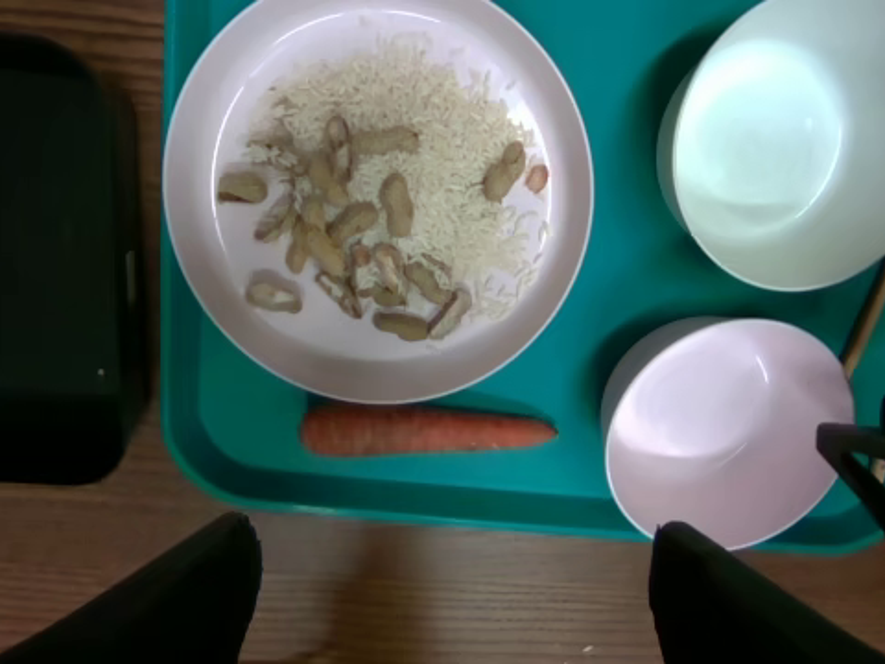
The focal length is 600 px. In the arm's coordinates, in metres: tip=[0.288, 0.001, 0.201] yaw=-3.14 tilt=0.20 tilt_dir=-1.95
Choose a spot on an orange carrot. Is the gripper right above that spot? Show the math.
Orange carrot: at (347, 430)
Going straight down, the gripper lands at: (423, 295)
Error right in the picture ~ -0.036 m
Error up in the picture ~ -0.063 m
Picture right, in the arm's axes = (cos(yaw), sin(yaw)) = (cos(-3.14), sin(-3.14)) = (-1.000, -0.002)
Picture up, in the arm's axes = (-sin(yaw), cos(yaw)) = (0.002, -1.000)
Move = error right * picture right + error up * picture up = -0.036 * (-1.000, -0.002) + (-0.063) * (0.002, -1.000) = (0.036, 0.063) m
Target = tip + move = (0.288, 0.001) + (0.036, 0.063) = (0.324, 0.064) m
Length of the move = sqrt(0.036**2 + 0.063**2) = 0.073 m
Lined up (within 0.02 m)? 0.073 >= 0.02, so no
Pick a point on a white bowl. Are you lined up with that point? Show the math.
White bowl: at (723, 393)
Going straight down, the gripper lands at: (423, 295)
Error right in the picture ~ 0.159 m
Error up in the picture ~ -0.055 m
Picture right, in the arm's axes = (cos(yaw), sin(yaw)) = (cos(-3.14), sin(-3.14)) = (-1.000, -0.002)
Picture up, in the arm's axes = (-sin(yaw), cos(yaw)) = (0.002, -1.000)
Move = error right * picture right + error up * picture up = 0.159 * (-1.000, -0.002) + (-0.055) * (0.002, -1.000) = (-0.159, 0.055) m
Target = tip + move = (0.288, 0.001) + (-0.159, 0.055) = (0.129, 0.056) m
Length of the move = sqrt((-0.159)**2 + 0.055**2) = 0.168 m
Lined up (within 0.02 m)? 0.168 >= 0.02, so no
